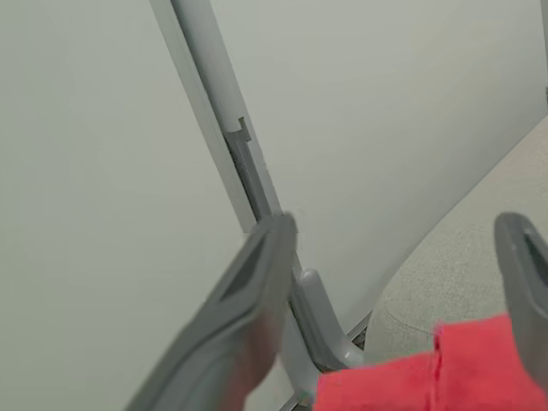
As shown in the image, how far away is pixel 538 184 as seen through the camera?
22.51 inches

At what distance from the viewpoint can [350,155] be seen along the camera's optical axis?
2.870 feet

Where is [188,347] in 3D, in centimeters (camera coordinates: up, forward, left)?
(-2.1, 8.1, 1.2)

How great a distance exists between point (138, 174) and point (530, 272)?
0.602 m

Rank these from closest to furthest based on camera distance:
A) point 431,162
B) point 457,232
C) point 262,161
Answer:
point 457,232
point 262,161
point 431,162

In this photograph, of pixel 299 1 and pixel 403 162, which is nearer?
pixel 299 1

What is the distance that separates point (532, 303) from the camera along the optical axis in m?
0.074

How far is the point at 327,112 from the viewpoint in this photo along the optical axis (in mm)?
832

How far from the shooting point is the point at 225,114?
71.7cm

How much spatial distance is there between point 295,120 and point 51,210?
0.345m

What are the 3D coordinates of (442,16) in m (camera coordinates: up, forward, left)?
(0.389, 1.007, -0.338)

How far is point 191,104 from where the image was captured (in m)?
0.681

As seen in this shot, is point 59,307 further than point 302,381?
No

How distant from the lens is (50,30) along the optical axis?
577 mm

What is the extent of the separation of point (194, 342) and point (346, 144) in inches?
31.63

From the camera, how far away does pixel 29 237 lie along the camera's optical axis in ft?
1.918

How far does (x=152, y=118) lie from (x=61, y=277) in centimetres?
19.8

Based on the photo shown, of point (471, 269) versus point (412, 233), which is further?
point (412, 233)

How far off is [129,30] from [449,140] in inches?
27.35

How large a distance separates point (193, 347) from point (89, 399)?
0.617 m

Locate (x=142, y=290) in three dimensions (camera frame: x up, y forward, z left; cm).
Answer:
(-9.9, 66.6, 14.8)

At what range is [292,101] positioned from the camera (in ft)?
2.571

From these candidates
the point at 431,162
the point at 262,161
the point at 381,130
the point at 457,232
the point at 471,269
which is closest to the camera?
the point at 471,269
